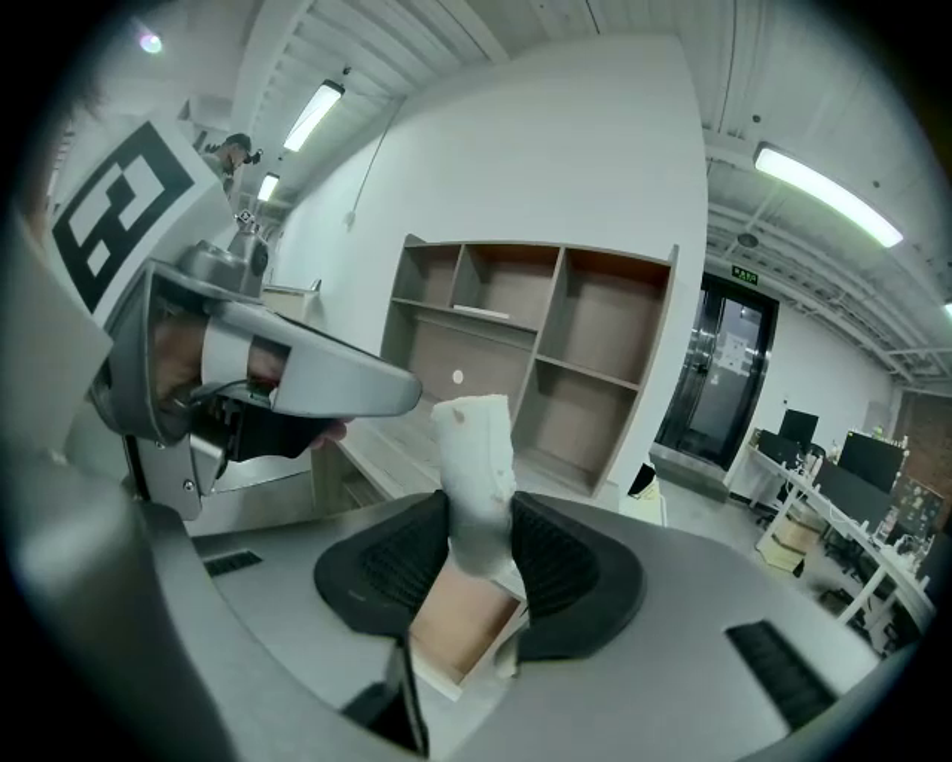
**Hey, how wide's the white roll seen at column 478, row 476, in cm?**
About 3.4cm across.

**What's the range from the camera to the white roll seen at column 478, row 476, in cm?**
Depth: 9.9cm.

